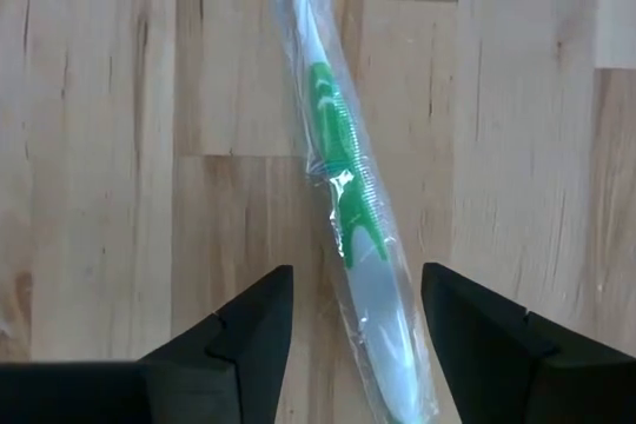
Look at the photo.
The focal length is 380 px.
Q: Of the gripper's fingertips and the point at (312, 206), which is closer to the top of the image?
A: the point at (312, 206)
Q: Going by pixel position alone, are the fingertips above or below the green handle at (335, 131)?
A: below
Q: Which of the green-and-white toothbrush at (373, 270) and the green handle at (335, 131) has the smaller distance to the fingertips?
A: the green-and-white toothbrush
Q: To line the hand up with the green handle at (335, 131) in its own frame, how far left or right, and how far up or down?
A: 0.8 cm left, 3.8 cm up
